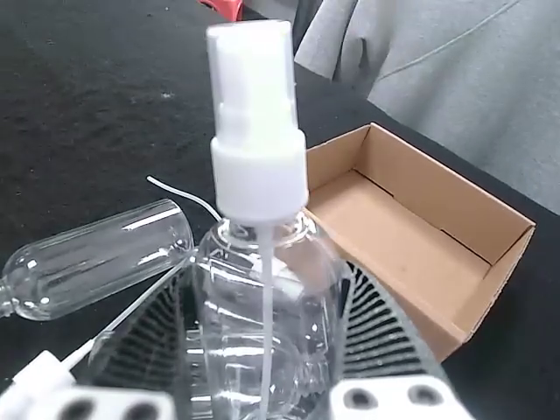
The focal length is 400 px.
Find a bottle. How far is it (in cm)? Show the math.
Pixel: (61, 273)
Endpoints: (80, 228), (103, 297)
Span in the image = sqrt((103 - 80)^2 + (297 - 228)^2) = 73 px
True span ≈ 4.2 cm
Depth = focal length * true span / span in the image = 400 * 4.2 / 73 = 23.0 cm
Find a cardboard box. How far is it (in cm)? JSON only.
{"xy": [440, 241], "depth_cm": 32.7}
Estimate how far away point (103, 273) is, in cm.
22.6
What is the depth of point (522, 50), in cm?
50.5
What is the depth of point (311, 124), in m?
0.43
